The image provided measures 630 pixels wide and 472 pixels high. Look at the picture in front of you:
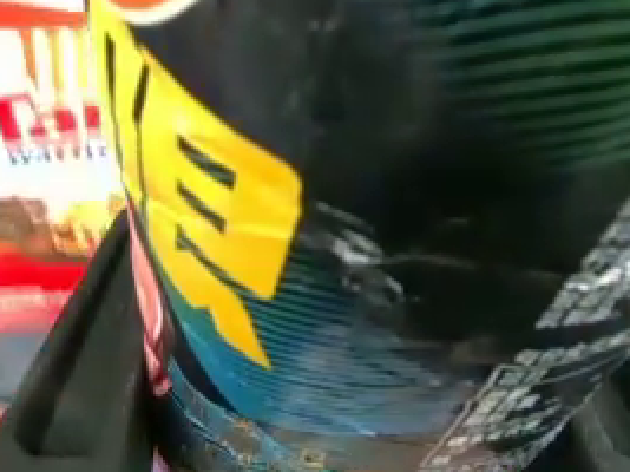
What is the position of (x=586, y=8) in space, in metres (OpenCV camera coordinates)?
(0.014, -0.012, 0.042)

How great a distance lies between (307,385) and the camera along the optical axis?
2.70 inches

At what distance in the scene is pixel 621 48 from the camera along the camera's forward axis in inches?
1.70

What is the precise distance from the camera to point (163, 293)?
0.071 m

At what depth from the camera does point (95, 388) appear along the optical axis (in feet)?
0.287

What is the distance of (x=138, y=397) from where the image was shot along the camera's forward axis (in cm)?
8.9

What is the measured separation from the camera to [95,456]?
0.080 m

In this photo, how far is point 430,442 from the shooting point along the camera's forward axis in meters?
0.076

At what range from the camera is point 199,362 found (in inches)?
2.88

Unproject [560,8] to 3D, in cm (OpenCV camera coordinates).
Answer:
(1.3, -1.2, 4.2)

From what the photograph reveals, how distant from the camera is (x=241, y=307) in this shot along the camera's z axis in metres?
0.064
